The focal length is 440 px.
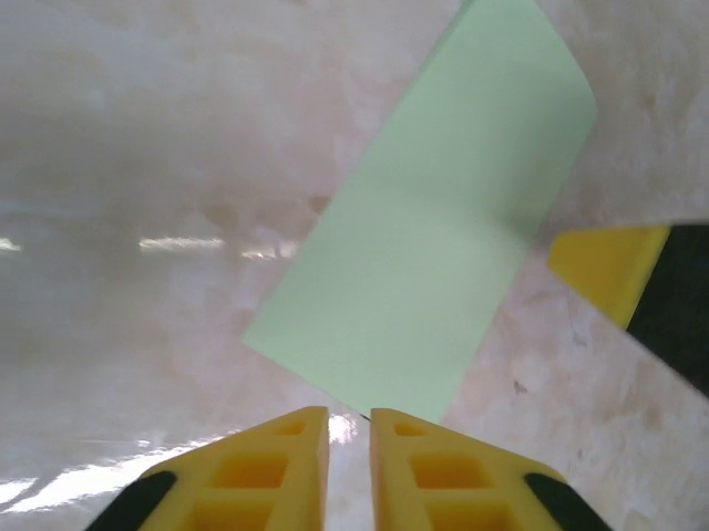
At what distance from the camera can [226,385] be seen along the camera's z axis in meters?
0.14

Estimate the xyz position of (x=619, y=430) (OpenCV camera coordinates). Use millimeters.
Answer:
(178, 105, 281)

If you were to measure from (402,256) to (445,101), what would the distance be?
6.7cm

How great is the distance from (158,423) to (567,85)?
237mm

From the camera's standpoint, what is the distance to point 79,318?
120 millimetres

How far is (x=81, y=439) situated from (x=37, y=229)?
0.06m

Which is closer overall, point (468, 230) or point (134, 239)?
point (134, 239)

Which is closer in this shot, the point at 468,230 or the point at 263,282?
the point at 263,282

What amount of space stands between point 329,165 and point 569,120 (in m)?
0.14

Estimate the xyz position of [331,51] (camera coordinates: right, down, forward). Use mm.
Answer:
(-5, -76, 151)

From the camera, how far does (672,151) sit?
11.11 inches

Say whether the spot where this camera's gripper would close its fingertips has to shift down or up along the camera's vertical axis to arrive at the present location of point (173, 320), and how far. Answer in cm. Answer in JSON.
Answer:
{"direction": "up", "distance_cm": 1.9}

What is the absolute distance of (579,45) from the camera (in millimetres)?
222

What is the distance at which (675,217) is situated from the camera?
29.3 cm

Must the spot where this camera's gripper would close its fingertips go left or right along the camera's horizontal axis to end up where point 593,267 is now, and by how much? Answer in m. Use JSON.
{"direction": "right", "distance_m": 0.077}

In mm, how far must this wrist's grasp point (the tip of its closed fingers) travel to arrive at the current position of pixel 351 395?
77

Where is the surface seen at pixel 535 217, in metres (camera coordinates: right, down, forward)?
(0.094, -0.026, 0.216)

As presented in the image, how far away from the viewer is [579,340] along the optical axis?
24.7cm

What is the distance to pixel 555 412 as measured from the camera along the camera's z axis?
0.24 m

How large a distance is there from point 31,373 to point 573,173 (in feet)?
0.81

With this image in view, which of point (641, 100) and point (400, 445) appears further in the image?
point (641, 100)

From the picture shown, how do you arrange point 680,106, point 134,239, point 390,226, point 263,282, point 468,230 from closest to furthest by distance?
point 134,239
point 263,282
point 390,226
point 468,230
point 680,106

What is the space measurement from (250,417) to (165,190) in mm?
80

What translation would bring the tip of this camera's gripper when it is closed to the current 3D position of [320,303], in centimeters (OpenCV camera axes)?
(-1.0, -2.2, 6.5)

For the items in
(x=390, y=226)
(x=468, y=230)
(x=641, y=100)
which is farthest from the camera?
(x=641, y=100)

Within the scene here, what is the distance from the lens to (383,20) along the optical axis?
0.528 feet

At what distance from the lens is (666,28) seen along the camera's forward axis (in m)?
0.26
